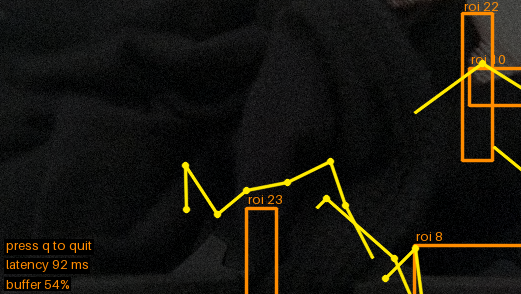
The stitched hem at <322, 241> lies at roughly 6.5 cm from the camera.
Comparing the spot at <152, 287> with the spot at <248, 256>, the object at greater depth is the spot at <248, 256>.
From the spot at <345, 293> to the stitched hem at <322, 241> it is 1.0 cm.
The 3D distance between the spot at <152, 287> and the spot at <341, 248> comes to 4.0 cm.
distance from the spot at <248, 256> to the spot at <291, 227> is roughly 1.3 cm
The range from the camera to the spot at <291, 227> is 7.3 cm.
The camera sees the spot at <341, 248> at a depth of 6.3 cm.
